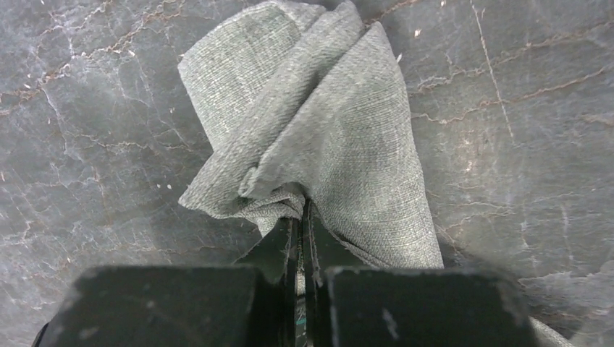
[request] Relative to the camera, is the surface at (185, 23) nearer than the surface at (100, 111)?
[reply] Yes
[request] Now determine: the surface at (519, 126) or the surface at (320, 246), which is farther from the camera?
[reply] The surface at (519, 126)
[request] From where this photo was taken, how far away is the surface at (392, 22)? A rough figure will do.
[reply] Roughly 12cm
